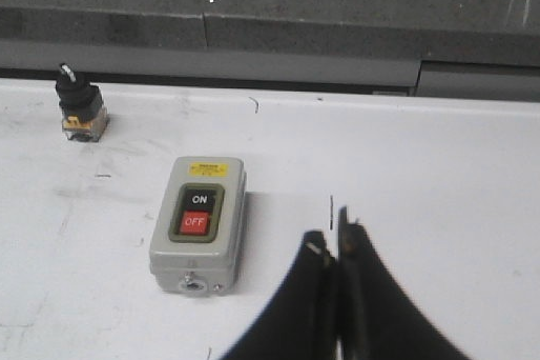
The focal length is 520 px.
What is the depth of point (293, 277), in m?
0.090
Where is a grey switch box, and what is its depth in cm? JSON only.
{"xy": [195, 243], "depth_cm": 36.0}
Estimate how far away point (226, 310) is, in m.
0.378
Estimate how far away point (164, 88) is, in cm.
55.8
